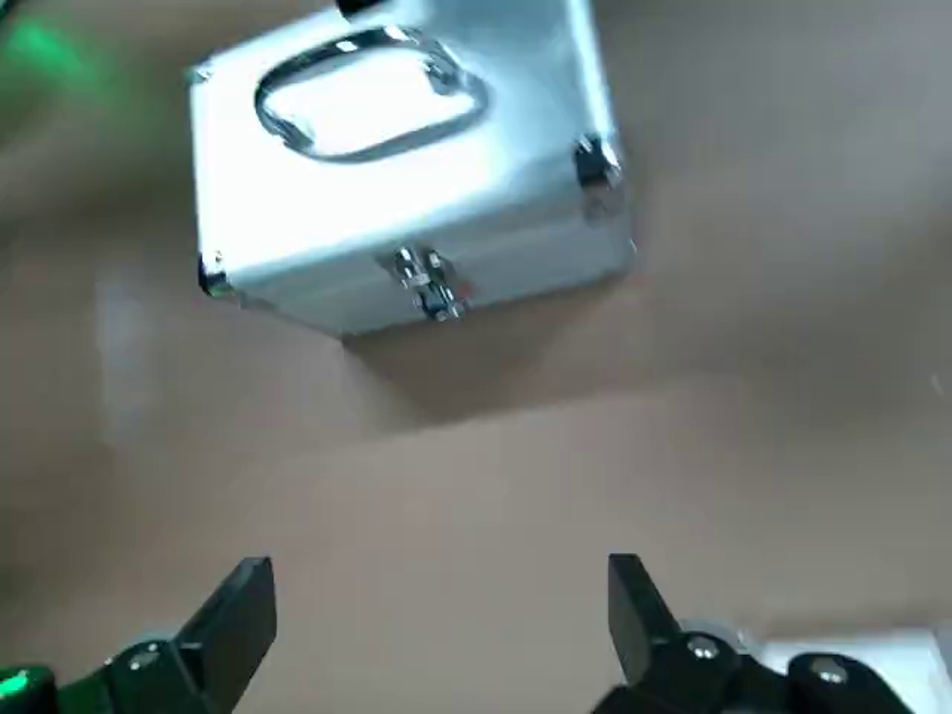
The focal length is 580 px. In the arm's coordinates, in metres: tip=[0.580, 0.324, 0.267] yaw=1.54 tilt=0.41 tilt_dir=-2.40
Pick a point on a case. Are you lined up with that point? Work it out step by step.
Case: pixel (408, 159)
Where the gripper would land: (576, 498)
Offset right in the picture ≈ -0.061 m
Offset up in the picture ≈ 0.183 m
Picture right, in the arm's axes = (cos(yaw), sin(yaw)) = (cos(1.54), sin(1.54)) = (0.031, 1.000)
Picture up, in the arm's axes = (-sin(yaw), cos(yaw)) = (-1.000, 0.031)
Move = offset right * picture right + offset up * picture up = -0.061 * (0.031, 1.000) + 0.183 * (-1.000, 0.031) = (-0.185, -0.055) m
Goal = tip + move = (0.580, 0.324) + (-0.185, -0.055) = (0.395, 0.269) m
Distance to move = sqrt((-0.185)^2 + (-0.055)^2) = 0.193 m
Lined up (within 0.02 m)? 0.193 >= 0.02, so no
